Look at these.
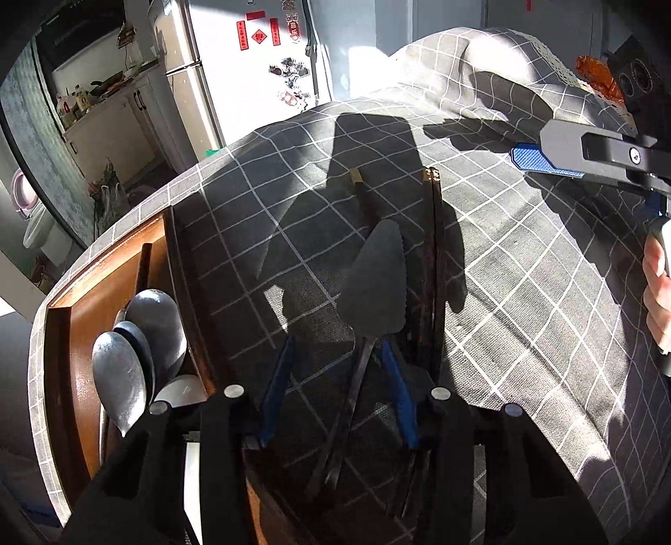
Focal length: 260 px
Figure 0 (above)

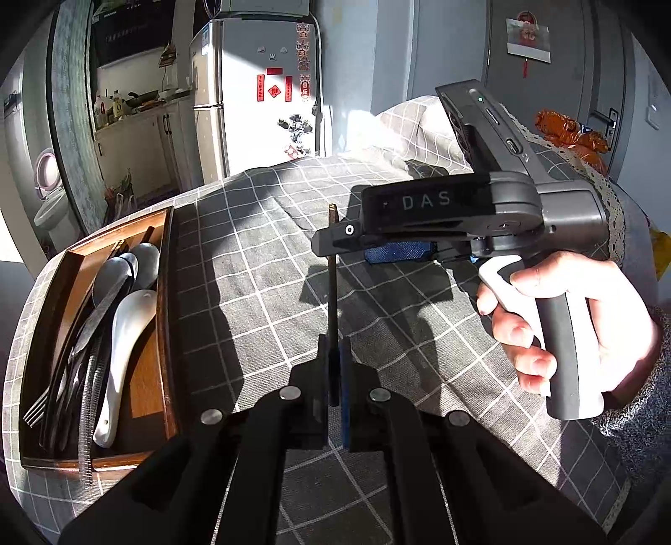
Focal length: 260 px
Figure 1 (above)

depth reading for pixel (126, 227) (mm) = 235
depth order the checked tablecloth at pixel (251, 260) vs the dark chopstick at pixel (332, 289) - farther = checked tablecloth
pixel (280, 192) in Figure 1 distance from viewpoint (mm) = 336
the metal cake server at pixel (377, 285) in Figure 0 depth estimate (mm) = 142
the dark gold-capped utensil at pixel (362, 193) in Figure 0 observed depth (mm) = 193
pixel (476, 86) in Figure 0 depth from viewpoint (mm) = 245
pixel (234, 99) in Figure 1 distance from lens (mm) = 629
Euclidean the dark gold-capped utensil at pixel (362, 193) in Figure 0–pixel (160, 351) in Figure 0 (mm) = 176
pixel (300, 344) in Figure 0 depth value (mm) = 133
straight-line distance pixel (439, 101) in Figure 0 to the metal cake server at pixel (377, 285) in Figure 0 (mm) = 340
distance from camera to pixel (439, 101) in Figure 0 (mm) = 296
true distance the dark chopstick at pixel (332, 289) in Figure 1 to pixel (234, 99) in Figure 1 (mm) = 805
